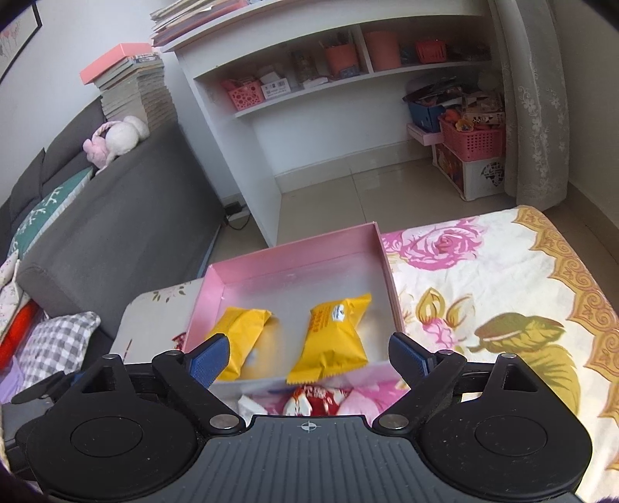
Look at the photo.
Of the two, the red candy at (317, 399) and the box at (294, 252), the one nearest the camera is the red candy.
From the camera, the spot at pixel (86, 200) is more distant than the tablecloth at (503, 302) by 24 centimetres.
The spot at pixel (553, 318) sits 23 centimetres from the camera.
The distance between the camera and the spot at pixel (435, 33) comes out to 69 centimetres.
